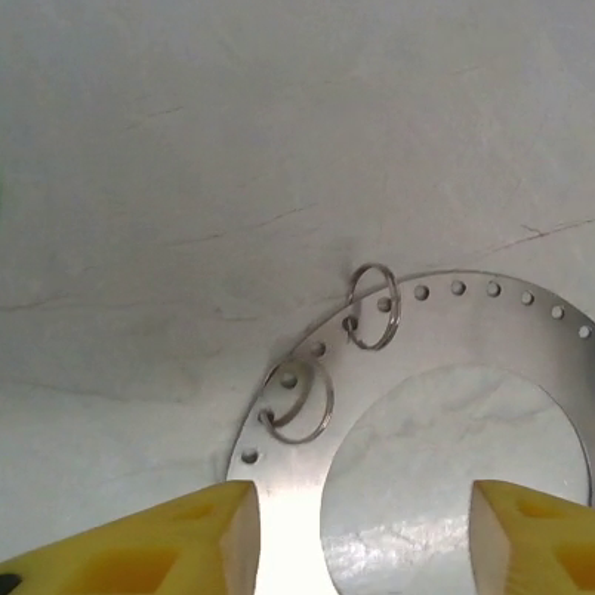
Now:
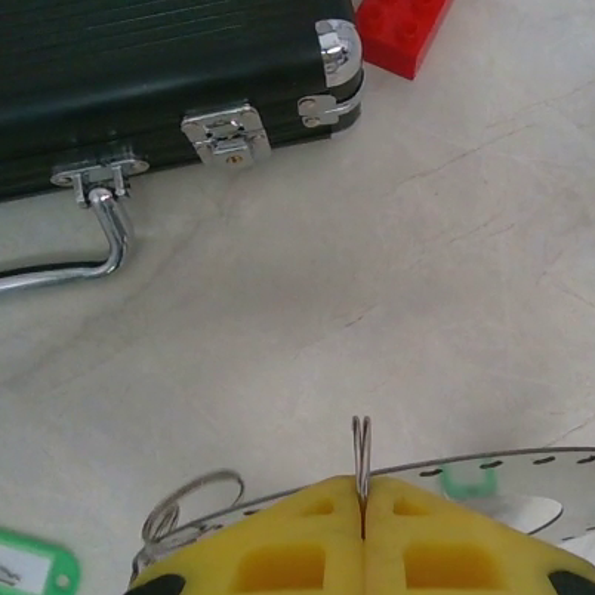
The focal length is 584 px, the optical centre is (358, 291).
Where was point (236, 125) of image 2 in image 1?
out of view
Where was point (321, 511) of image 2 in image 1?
on the gripper
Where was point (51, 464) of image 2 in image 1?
out of view
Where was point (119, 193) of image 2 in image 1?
out of view
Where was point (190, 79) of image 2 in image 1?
out of view
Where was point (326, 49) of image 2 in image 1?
out of view
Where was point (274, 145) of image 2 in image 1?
out of view
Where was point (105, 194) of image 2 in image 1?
out of view
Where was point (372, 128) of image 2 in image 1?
out of view
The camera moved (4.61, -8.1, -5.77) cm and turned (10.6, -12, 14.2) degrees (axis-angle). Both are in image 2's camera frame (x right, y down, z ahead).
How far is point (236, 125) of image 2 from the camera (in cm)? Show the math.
In image 1: out of view, so can't triangulate
Depth ≈ 20.3 cm
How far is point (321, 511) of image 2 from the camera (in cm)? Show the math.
In image 1: it moves with the camera, so can't triangulate
Depth ≈ 7.9 cm
